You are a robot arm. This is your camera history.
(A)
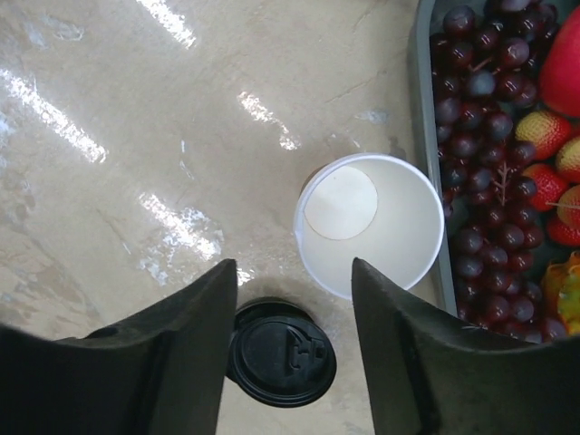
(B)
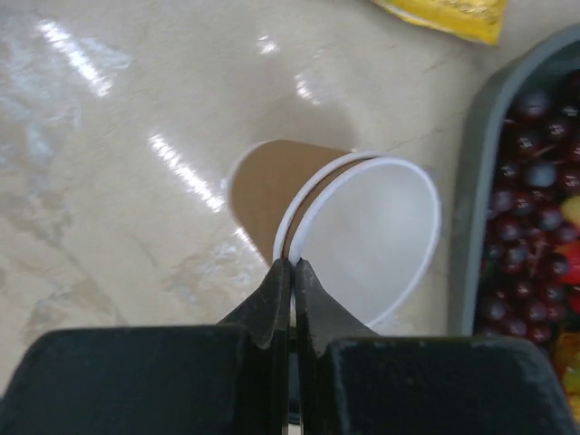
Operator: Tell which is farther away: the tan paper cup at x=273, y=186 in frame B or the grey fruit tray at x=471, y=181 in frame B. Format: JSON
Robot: {"estimate": "grey fruit tray"}
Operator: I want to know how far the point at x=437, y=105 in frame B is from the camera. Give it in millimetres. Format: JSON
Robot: {"estimate_mm": 266}
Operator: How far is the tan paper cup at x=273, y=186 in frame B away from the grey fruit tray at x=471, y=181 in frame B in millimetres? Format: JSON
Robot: {"estimate_mm": 141}
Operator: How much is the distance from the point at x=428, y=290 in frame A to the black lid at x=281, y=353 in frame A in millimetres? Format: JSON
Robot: {"estimate_mm": 149}
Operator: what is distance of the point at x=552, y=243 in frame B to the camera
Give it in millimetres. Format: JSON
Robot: {"estimate_mm": 280}
